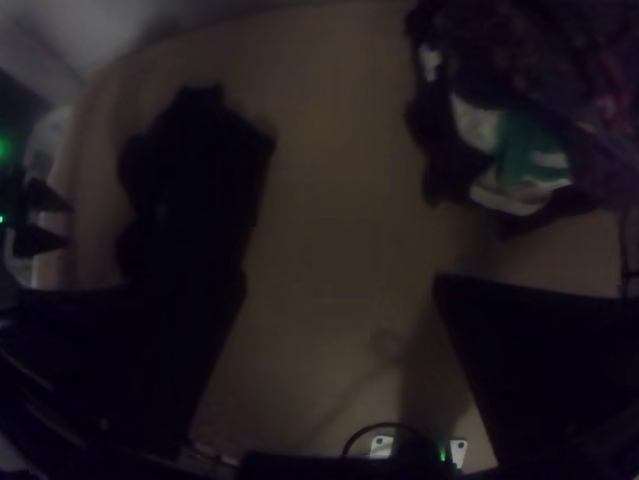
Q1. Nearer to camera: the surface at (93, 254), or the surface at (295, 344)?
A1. surface at (295, 344)

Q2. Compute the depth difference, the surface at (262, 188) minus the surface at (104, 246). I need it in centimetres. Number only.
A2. -8.2

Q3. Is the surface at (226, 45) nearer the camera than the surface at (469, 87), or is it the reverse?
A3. surface at (469, 87)

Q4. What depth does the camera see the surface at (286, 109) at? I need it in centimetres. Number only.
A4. 40.7

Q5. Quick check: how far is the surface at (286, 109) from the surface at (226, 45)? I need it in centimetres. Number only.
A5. 22.6

